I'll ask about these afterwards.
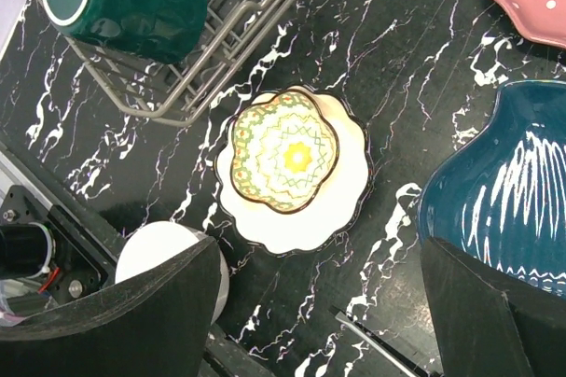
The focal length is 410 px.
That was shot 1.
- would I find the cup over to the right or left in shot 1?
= left
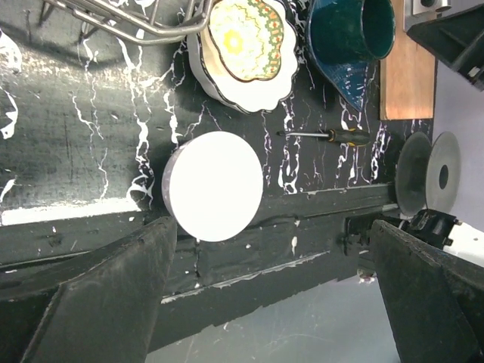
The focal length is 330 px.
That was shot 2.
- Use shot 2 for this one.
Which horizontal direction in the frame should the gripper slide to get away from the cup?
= left
